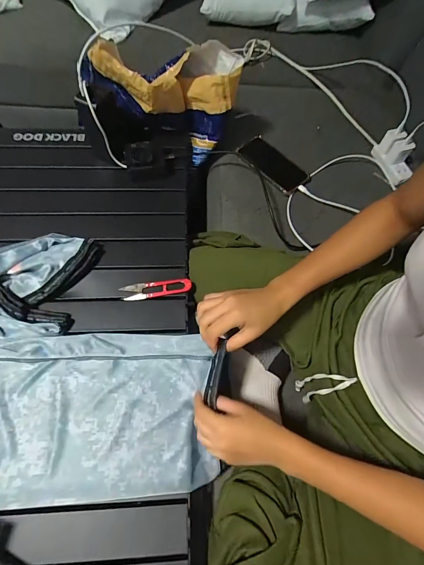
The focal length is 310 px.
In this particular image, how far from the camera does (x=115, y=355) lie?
463 millimetres

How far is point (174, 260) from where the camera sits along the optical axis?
22.20 inches

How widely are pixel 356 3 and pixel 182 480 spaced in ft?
3.934

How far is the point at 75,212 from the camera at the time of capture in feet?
1.951

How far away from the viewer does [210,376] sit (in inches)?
16.66

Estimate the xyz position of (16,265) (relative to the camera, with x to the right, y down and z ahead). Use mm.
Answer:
(-319, -28, 503)

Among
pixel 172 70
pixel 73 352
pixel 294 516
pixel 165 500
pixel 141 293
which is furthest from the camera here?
pixel 172 70

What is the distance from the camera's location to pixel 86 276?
0.542 m

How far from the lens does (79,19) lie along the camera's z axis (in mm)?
880

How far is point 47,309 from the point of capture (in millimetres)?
507

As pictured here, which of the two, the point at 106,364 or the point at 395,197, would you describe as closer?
the point at 395,197

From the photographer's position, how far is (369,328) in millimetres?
397

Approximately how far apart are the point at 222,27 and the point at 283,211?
2.251 ft

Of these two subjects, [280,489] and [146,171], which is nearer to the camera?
[280,489]

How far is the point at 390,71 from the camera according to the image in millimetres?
763

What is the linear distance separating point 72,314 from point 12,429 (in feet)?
0.590

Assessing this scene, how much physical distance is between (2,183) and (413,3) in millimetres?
1040

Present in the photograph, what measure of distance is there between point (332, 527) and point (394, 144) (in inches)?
28.80

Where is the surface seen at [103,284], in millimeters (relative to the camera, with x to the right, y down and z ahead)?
(-189, 4, 538)

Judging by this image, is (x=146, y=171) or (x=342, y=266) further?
(x=146, y=171)

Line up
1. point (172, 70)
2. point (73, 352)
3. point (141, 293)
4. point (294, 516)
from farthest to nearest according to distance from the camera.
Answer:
point (172, 70) > point (141, 293) > point (73, 352) > point (294, 516)

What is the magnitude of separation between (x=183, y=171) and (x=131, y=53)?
491mm

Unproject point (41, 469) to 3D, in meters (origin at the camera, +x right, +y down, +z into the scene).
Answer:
(-0.229, 0.251, 0.414)
